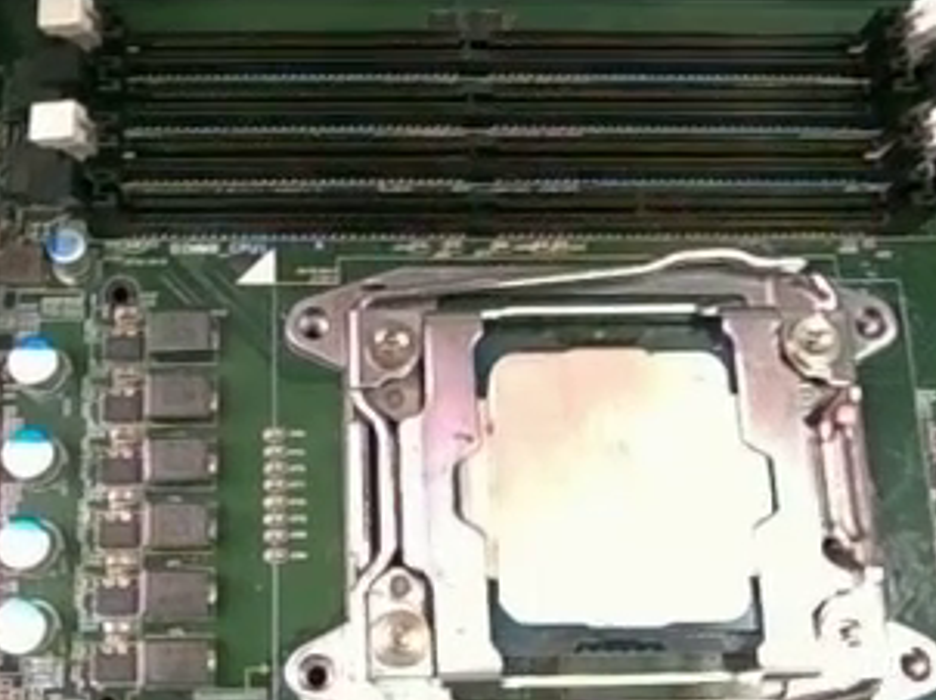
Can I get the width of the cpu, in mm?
around 50 mm
